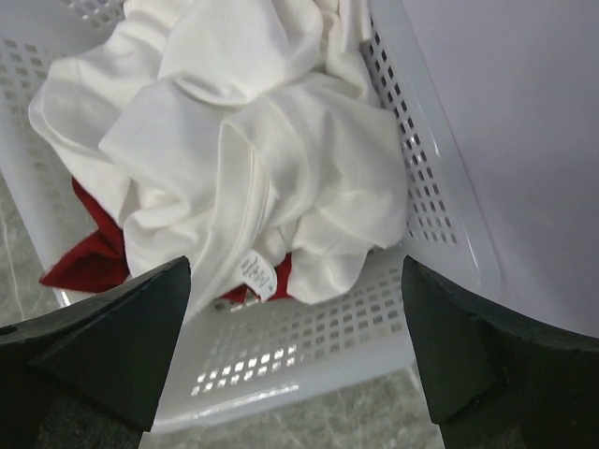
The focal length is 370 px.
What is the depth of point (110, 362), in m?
0.09
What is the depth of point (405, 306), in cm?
14.3
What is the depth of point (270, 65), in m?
0.20
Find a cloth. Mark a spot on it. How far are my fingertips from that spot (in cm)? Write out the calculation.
Where the fingertips would meet: at (293, 268), depth ≈ 14.9 cm
Cloth: at (248, 139), depth ≈ 18.9 cm
Ahead = object depth - fingertip depth = 18.9 - 14.9 = 4.0 cm
Right of the fingertips ≈ -2.5 cm
Down from the fingertips ≈ -6.1 cm
Total distance = √(ahead² + right² + down²) = √(4.0² + (-2.5)² + (-6.1)²) = 7.7 cm
